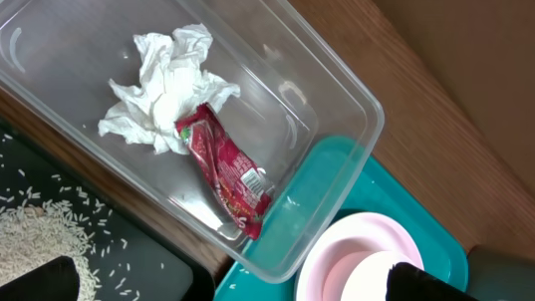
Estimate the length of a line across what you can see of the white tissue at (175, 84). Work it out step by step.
Real span ~ 12.2 cm
Opposite edges: (154, 148), (195, 25)
Span in pixels = sqrt((195 - 154)**2 + (148 - 25)**2) = 130 px
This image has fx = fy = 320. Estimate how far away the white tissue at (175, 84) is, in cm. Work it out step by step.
Depth = focal length * real span / span in pixels = 320 * 12.2 / 130 = 30.0 cm
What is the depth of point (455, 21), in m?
0.387
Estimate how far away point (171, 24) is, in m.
0.331
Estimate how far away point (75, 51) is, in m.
0.296
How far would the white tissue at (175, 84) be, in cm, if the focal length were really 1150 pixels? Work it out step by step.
Depth = focal length * real span / span in pixels = 1150 * 12.2 / 130 = 107.9 cm
